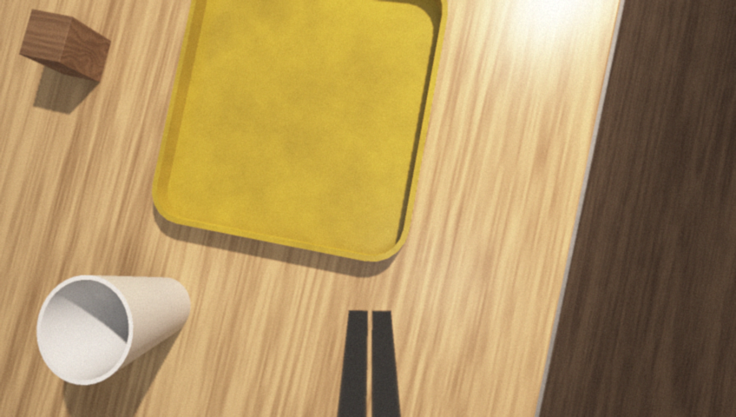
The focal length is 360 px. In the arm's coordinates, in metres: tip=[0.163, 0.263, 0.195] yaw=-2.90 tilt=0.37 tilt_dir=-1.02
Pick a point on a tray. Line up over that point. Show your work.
Tray: at (301, 121)
Where the gripper would land: (401, 259)
Gap right in the image: about -0.088 m
Gap up in the image: about 0.120 m
Image right, in the arm's axes = (cos(yaw), sin(yaw)) = (cos(-2.90), sin(-2.90)) = (-0.971, -0.239)
Image up, in the arm's axes = (-sin(yaw), cos(yaw)) = (0.239, -0.971)
Move = gap right * image right + gap up * image up = -0.088 * (-0.971, -0.239) + 0.120 * (0.239, -0.971) = (0.114, -0.095) m
Target = tip + move = (0.163, 0.263) + (0.114, -0.095) = (0.277, 0.168) m
Distance to move = sqrt(0.114^2 + (-0.095)^2) = 0.148 m
Lined up to begin with (within 0.02 m)? 0.148 >= 0.02, so no
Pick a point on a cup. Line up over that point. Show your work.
Cup: at (101, 326)
Where the gripper would land: (401, 259)
Gap right in the image: about -0.239 m
Gap up in the image: about -0.055 m
Image right, in the arm's axes = (cos(yaw), sin(yaw)) = (cos(-2.90), sin(-2.90)) = (-0.971, -0.239)
Image up, in the arm's axes = (-sin(yaw), cos(yaw)) = (0.239, -0.971)
Move = gap right * image right + gap up * image up = -0.239 * (-0.971, -0.239) + (-0.055) * (0.239, -0.971) = (0.219, 0.111) m
Target = tip + move = (0.163, 0.263) + (0.219, 0.111) = (0.382, 0.374) m
Distance to move = sqrt(0.219^2 + 0.111^2) = 0.246 m
Lined up to begin with (within 0.02 m)? 0.246 >= 0.02, so no
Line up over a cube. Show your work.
Cube: at (65, 45)
Where the gripper would land: (401, 259)
Gap right in the image: about -0.287 m
Gap up in the image: about 0.180 m
Image right, in the arm's axes = (cos(yaw), sin(yaw)) = (cos(-2.90), sin(-2.90)) = (-0.971, -0.239)
Image up, in the arm's axes = (-sin(yaw), cos(yaw)) = (0.239, -0.971)
Move = gap right * image right + gap up * image up = -0.287 * (-0.971, -0.239) + 0.180 * (0.239, -0.971) = (0.322, -0.106) m
Target = tip + move = (0.163, 0.263) + (0.322, -0.106) = (0.485, 0.157) m
Distance to move = sqrt(0.322^2 + (-0.106)^2) = 0.339 m
Lined up to begin with (within 0.02 m)? 0.339 >= 0.02, so no
